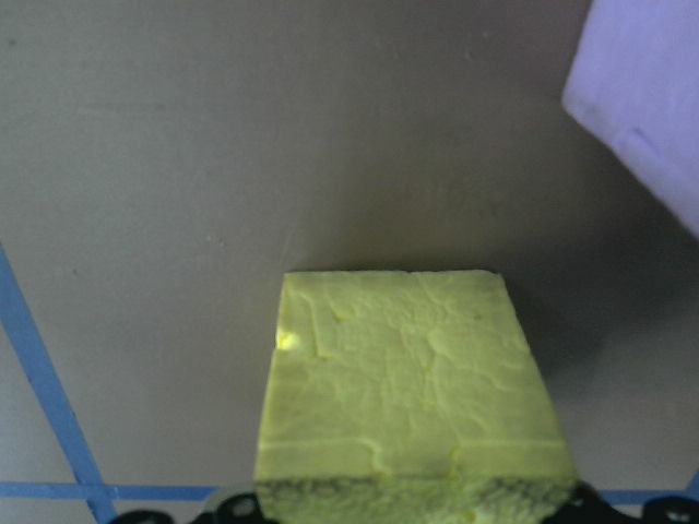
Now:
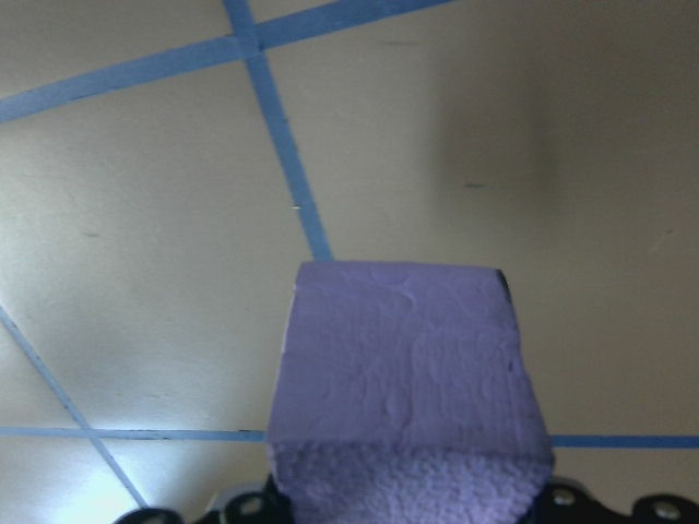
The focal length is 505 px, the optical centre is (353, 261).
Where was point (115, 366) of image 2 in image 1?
out of view
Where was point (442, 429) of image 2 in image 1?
moved
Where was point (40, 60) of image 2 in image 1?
out of view
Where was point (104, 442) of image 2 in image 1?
out of view
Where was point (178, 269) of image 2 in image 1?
out of view
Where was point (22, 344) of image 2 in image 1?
out of view
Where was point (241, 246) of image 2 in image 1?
out of view
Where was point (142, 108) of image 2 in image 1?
out of view
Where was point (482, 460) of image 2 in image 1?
moved
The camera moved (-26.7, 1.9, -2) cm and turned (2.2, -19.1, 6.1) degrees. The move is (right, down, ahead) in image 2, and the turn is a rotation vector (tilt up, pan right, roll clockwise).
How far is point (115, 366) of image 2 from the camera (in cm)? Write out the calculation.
Same point in image 1: out of view, so can't triangulate
Depth ≈ 33.7 cm
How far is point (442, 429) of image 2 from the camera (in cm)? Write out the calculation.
Same point in image 1: it moved, so can't triangulate
Depth ≈ 9.9 cm
